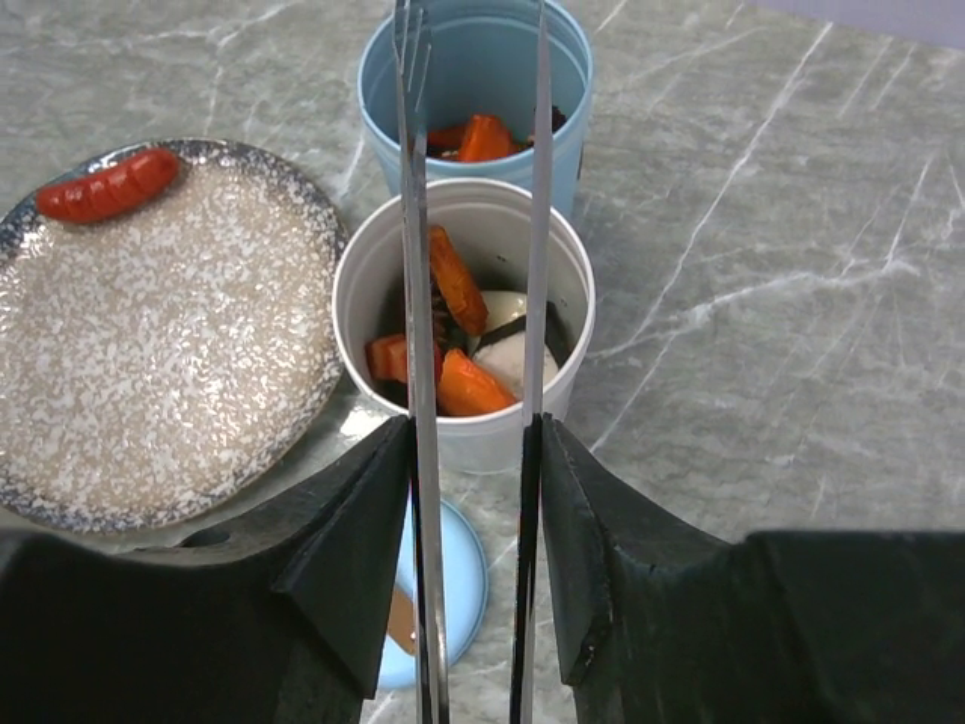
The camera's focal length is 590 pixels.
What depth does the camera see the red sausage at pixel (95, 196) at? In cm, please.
The distance from the camera to the red sausage at pixel (95, 196) is 39.5cm.
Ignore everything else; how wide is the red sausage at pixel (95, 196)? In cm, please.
The real-world width of the red sausage at pixel (95, 196) is close to 2.9cm.
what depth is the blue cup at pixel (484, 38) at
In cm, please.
The distance between the lens and the blue cup at pixel (484, 38) is 30.5cm.
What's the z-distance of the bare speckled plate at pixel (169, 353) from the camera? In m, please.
The bare speckled plate at pixel (169, 353) lies at roughly 0.385m from the camera.
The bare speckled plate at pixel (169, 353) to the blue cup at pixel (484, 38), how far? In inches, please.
Between the bare speckled plate at pixel (169, 353) and the blue cup at pixel (484, 38), the distance is 10.8in.
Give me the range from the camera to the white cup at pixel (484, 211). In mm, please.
The range from the camera to the white cup at pixel (484, 211) is 263mm.
